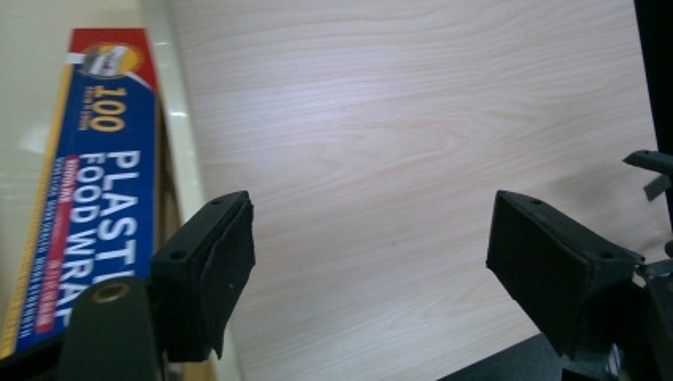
As far as I can tell, the surface at (380,243) is 33.0 cm from the camera.
The depth of the surface at (572,32) is 40.3 cm.
The surface at (29,142) appears at a camera distance of 24.7 cm.
Between the surface at (632,94) and the surface at (456,335), the one that comes first in depth is the surface at (456,335).
As far as I can tell, the surface at (419,311) is 34.3 cm from the camera.
The distance from the surface at (456,335) to the surface at (29,142) is 41.0 cm.
